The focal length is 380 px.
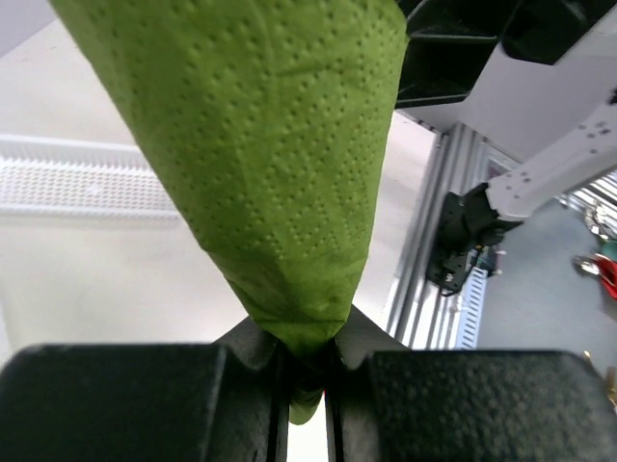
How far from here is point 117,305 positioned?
1.562 feet

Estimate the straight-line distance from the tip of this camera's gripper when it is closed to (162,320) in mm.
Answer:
396

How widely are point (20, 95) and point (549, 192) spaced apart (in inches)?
29.57

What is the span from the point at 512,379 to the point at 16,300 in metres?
0.553

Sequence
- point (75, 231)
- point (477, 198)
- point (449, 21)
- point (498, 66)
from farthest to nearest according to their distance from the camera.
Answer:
1. point (498, 66)
2. point (477, 198)
3. point (75, 231)
4. point (449, 21)

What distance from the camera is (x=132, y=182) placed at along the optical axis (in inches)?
21.65

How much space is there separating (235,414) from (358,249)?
0.135ft

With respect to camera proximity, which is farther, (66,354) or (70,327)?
(70,327)

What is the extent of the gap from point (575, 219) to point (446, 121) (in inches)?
14.20

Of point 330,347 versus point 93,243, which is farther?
point 93,243

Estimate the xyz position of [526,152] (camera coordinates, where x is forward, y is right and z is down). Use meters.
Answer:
(0.843, 0.489, -0.173)

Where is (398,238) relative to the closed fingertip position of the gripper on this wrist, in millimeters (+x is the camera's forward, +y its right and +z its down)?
(516, 159, -3)

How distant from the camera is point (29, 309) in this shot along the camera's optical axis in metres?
0.444

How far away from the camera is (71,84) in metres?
0.586

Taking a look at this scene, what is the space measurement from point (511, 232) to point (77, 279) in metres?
0.753

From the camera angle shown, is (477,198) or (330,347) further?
(477,198)

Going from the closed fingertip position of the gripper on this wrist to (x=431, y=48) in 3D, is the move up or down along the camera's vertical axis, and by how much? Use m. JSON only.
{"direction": "up", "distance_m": 0.083}

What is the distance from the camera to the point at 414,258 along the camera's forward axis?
25.88 inches

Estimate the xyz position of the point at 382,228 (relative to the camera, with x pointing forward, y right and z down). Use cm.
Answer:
(66.3, 12.8, -0.2)

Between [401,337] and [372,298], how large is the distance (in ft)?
0.241

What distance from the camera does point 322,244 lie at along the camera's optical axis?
2.76 inches

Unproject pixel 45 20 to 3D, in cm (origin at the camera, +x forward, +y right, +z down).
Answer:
(61.2, -42.4, -33.7)

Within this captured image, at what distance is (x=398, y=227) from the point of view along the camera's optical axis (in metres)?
0.675

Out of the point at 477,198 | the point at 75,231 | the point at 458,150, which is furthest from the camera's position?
the point at 458,150

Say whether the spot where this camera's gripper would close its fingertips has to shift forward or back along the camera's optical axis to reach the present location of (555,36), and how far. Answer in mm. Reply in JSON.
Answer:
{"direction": "forward", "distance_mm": 79}

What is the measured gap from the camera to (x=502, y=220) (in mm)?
549

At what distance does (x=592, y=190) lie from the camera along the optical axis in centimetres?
90.6
